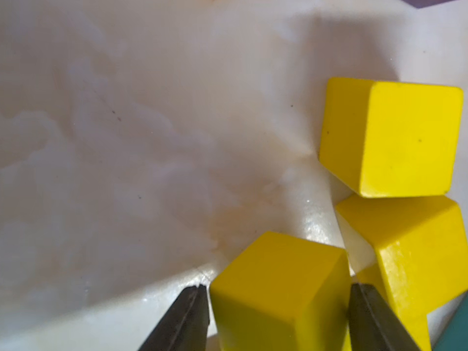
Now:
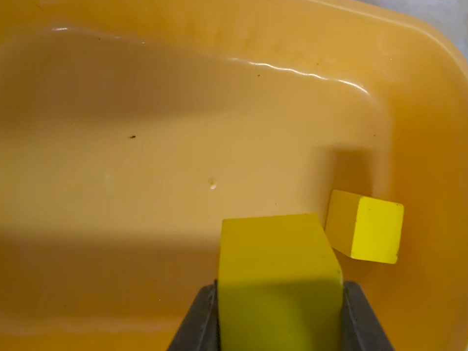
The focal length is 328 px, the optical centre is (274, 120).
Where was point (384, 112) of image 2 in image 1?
out of view
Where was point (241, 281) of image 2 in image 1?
moved
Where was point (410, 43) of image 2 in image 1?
out of view
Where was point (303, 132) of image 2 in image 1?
out of view
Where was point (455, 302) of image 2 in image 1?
out of view
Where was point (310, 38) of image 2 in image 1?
out of view
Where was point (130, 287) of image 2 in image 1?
out of view
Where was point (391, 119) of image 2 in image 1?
out of view
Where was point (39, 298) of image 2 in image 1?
out of view
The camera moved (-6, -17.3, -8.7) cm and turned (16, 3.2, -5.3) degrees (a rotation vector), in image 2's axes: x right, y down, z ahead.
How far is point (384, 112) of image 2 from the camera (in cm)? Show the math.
In image 1: out of view, so can't triangulate
Depth by eye ≈ 21.0 cm
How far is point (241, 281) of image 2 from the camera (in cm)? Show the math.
In image 1: it moved, so can't triangulate
Depth by eye ≈ 7.9 cm
